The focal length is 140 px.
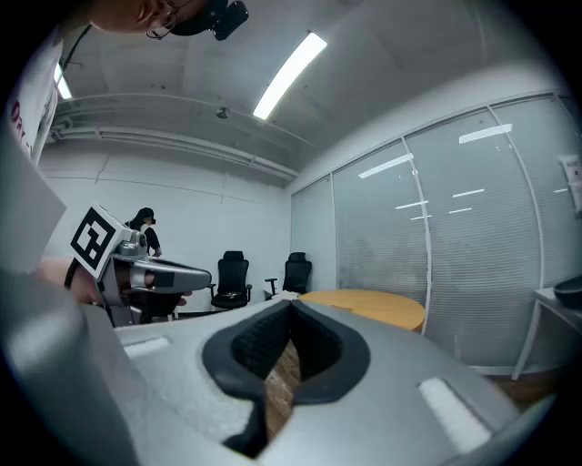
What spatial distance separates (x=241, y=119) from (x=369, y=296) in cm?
325.4

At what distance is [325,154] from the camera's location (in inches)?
86.05

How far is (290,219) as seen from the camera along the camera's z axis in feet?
9.26

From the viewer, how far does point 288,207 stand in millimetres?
2921

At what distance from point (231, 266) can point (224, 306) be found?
0.72 metres

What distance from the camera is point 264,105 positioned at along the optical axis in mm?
1317

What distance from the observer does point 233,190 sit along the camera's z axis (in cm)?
245.3

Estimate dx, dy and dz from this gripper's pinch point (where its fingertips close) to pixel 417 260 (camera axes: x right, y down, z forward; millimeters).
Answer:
(1163, 224, 894)

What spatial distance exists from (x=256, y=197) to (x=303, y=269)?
5.532 feet

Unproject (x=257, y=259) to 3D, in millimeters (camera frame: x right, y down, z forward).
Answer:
(-660, 542, 2498)

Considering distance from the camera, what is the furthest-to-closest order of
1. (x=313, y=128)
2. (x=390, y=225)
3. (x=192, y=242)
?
(x=313, y=128)
(x=192, y=242)
(x=390, y=225)

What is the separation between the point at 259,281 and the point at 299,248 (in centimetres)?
98.4

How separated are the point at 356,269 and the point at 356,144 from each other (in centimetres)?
171.5

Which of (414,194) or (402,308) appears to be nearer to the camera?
(402,308)

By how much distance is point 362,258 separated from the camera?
4.899 feet

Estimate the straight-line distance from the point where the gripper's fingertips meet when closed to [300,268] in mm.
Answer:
2151

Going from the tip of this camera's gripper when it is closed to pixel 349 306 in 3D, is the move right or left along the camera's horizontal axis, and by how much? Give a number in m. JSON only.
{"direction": "right", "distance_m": 0.422}

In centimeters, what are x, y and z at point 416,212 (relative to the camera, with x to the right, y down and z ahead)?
(118.3, -17.7, 105.8)

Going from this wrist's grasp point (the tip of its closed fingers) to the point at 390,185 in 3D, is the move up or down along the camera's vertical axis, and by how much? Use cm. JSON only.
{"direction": "up", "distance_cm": 55.5}

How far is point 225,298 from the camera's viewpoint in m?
1.73

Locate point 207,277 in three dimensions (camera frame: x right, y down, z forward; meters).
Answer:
(-0.125, 0.068, 0.177)

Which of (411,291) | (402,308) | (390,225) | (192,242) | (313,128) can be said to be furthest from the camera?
(313,128)

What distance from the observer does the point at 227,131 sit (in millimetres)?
2343

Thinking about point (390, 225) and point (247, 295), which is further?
point (247, 295)

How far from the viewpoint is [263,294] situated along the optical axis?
2.45 meters

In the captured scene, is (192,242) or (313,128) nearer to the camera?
(192,242)

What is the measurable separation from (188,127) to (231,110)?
118.1cm
